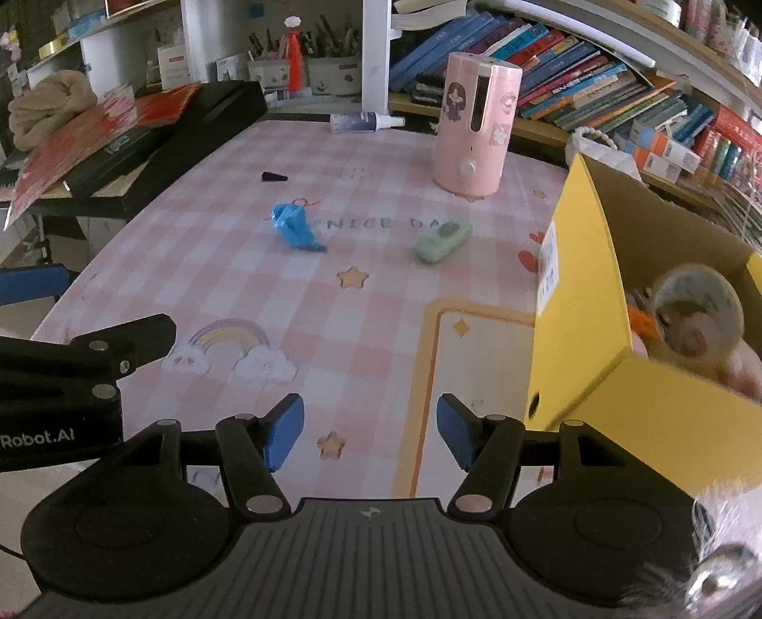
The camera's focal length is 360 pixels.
Q1. If the image were mistakenly rotated 180 degrees, which side of centre would the yellow box seen at [591, 324] land on, left or right?
A. left B. right
A1. A.

Q2. Is the claim 'the yellow box seen at [591, 324] is not on the left side of the photo' correct?
A. yes B. no
A2. A.

